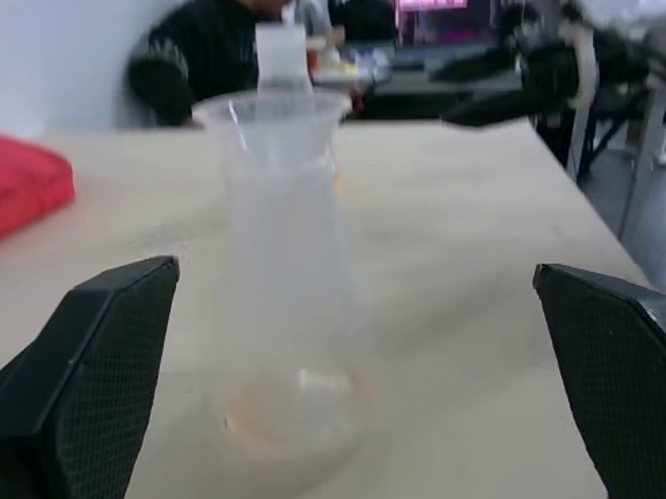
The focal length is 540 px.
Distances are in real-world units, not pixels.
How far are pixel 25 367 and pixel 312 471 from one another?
179 millimetres

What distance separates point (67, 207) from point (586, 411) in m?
0.571

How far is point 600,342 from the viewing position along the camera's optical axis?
0.081m

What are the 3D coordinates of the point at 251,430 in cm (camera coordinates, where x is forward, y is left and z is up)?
(24.2, 3.7, -8.3)

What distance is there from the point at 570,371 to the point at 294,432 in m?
0.172

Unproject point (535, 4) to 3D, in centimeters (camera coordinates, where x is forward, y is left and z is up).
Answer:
(35.8, -13.7, 16.6)

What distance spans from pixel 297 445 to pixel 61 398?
0.620 ft

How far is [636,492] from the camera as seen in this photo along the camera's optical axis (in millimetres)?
73

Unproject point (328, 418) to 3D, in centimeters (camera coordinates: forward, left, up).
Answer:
(24.9, 0.2, -7.9)

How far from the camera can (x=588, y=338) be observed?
0.280ft

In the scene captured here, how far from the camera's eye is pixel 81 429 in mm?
62

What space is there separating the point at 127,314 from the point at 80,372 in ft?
0.050

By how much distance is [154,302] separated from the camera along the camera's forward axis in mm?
88

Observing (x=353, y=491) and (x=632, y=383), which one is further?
(x=353, y=491)

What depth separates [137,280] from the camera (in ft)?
0.268

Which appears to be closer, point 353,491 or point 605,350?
point 605,350

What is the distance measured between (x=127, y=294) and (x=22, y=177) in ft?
1.703

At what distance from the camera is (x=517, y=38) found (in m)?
0.386

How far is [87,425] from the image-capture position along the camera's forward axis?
0.063 meters

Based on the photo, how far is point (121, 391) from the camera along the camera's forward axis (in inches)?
2.84
